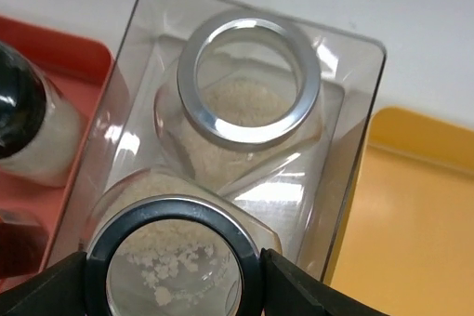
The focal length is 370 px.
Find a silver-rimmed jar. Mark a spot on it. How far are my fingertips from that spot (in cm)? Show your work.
Where the fingertips would meet: at (175, 258), depth ≈ 14.9 cm
Silver-rimmed jar: at (237, 105), depth ≈ 28.3 cm
Ahead = object depth - fingertip depth = 28.3 - 14.9 = 13.4 cm
Right of the fingertips ≈ 4.3 cm
Down from the fingertips ≈ -10.0 cm
Distance = √(ahead² + right² + down²) = √(13.4² + 4.3² + (-10.0)²) = 17.3 cm
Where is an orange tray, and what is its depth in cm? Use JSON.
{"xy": [78, 63], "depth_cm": 26.5}
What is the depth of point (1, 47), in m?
0.171
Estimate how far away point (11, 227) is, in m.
0.224
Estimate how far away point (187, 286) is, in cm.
15.5
